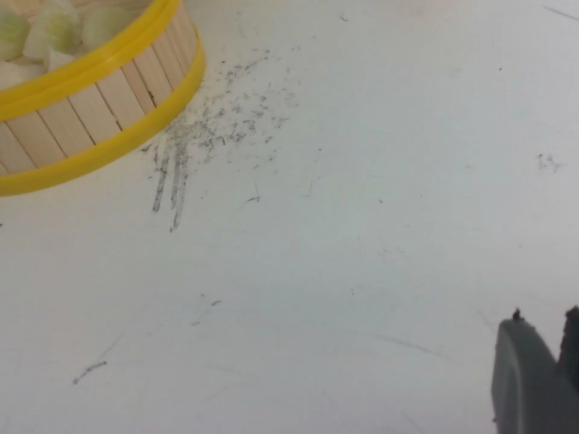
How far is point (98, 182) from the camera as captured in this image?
365 millimetres

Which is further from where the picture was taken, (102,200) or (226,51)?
(226,51)

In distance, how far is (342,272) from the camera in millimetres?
267

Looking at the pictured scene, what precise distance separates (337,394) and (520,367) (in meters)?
0.145

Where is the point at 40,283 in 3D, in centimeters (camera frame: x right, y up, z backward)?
(-13.7, -3.7, -31.3)

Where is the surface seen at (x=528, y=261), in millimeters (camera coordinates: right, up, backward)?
(110, -21, -245)

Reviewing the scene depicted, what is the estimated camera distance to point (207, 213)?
12.61 inches

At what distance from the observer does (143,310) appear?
281 mm

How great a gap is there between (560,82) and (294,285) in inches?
8.22

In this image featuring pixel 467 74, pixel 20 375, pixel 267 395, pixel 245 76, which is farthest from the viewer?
pixel 245 76

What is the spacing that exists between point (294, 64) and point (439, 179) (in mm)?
170

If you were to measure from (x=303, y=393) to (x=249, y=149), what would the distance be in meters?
0.175

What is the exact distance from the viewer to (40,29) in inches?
16.34

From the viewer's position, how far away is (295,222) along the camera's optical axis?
0.980 ft

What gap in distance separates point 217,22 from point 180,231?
249mm

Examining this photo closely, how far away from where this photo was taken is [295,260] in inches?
11.02

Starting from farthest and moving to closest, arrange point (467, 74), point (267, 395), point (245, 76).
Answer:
1. point (245, 76)
2. point (467, 74)
3. point (267, 395)

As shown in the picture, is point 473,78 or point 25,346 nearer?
point 25,346

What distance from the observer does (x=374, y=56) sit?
15.55 inches

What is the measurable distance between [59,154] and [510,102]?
0.928 ft

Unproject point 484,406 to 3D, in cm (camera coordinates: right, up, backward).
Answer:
(7.5, -7.3, -20.5)

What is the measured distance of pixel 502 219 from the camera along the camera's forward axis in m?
0.266

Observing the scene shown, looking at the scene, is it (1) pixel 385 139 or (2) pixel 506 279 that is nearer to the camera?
(2) pixel 506 279
